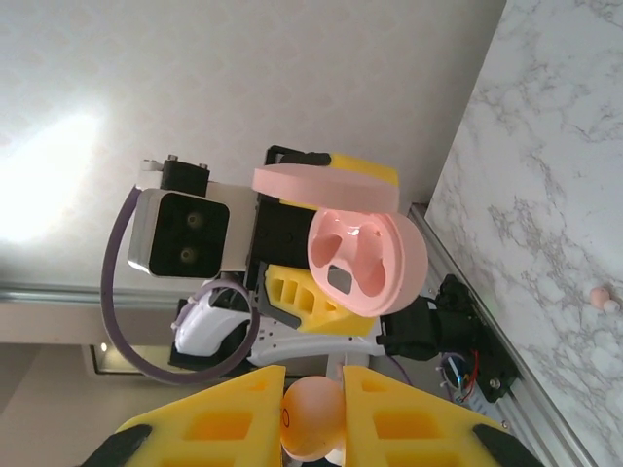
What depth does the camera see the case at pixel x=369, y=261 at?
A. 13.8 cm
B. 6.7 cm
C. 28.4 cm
A.

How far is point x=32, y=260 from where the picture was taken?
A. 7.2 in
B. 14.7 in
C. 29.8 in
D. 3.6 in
C.

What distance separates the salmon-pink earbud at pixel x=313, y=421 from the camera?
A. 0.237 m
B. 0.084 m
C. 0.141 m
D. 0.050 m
B.

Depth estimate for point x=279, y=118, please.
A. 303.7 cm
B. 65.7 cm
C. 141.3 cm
B.

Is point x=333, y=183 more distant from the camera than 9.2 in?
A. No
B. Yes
A.

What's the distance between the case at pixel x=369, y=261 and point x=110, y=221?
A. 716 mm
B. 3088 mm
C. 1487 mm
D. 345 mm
A.

